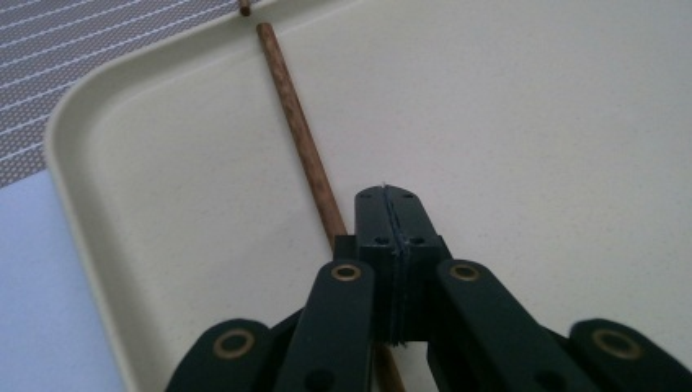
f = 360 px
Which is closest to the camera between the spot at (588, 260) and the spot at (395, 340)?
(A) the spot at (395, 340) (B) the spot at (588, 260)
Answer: A
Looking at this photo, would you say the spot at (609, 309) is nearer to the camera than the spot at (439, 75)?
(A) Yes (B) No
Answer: A
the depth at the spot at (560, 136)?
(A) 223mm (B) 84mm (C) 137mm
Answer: C
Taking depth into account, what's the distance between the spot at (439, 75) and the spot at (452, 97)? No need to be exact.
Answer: 12mm
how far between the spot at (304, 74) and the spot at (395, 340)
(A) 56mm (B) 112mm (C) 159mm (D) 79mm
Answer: B
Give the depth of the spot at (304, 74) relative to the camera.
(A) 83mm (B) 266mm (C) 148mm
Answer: C
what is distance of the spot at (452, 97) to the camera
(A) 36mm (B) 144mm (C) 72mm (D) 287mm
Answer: B
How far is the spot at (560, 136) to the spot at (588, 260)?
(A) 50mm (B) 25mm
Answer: A
